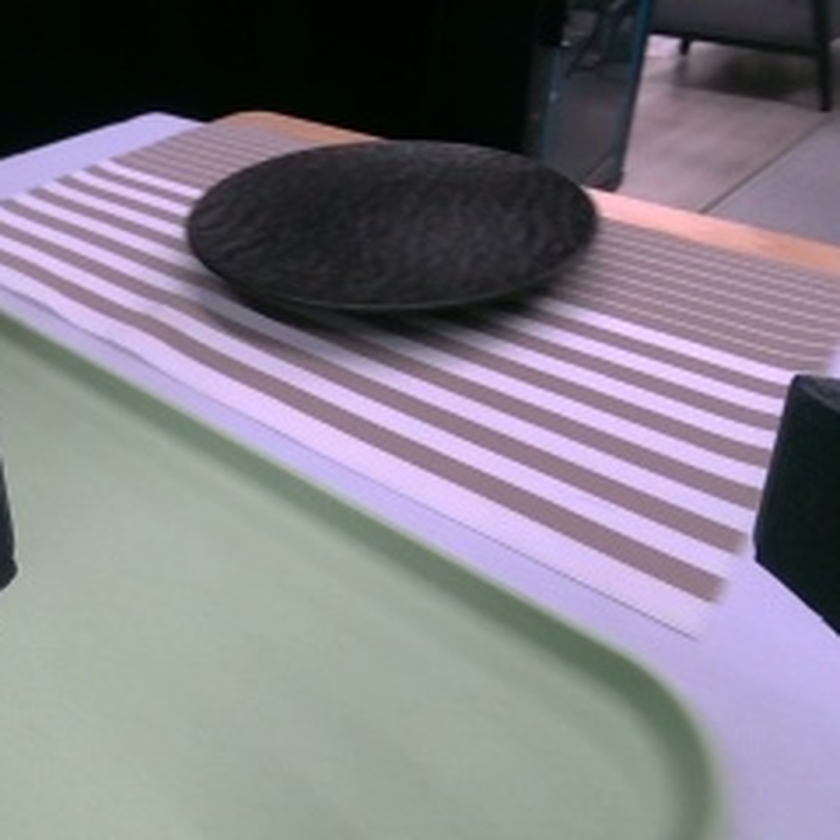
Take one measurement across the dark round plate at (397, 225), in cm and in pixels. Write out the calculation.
Actual span ≈ 20.0 cm
Opposite edges: (187, 225), (593, 225)
Span in pixels = 593 − 187 = 406 px
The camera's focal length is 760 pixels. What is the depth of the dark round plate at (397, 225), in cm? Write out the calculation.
Depth = focal length × actual span / span in pixels = 760 × 20.0 / 406 = 37.4 cm
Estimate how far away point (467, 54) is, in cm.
138.2
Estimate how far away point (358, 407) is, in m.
0.298
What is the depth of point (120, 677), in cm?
20.3
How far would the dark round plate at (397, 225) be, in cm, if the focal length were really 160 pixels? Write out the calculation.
Depth = focal length × actual span / span in pixels = 160 × 20.0 / 406 = 7.9 cm
